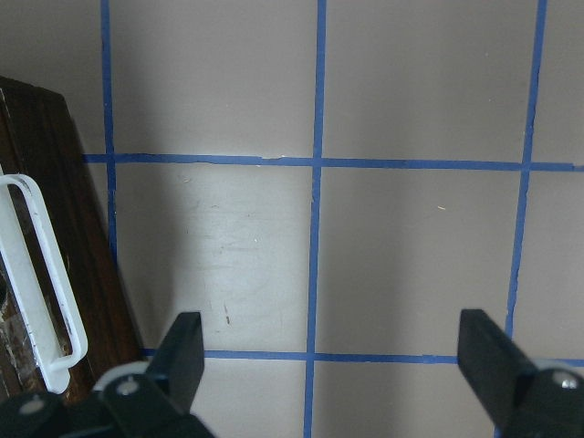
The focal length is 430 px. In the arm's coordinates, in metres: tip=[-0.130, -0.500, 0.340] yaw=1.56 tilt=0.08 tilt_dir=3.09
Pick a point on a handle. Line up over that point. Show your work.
Handle: at (53, 365)
Going straight down, the gripper lands at: (315, 216)
Gap right in the picture ≈ -0.211 m
Gap up in the picture ≈ -0.096 m
Picture right, in the arm's axes = (cos(yaw), sin(yaw)) = (cos(1.56), sin(1.56)) = (0.011, 1.000)
Picture up, in the arm's axes = (-sin(yaw), cos(yaw)) = (-1.000, 0.011)
Move = gap right × picture right + gap up × picture up = -0.211 × (0.011, 1.000) + (-0.096) × (-1.000, 0.011) = (0.094, -0.212) m
New position = tip + move = (-0.130, -0.500) + (0.094, -0.212) = (-0.036, -0.712) m
Length of the move = √(0.094² + (-0.212)²) = 0.232 m
Already lined up (within 0.02 m)? 0.232 ≥ 0.02, so no
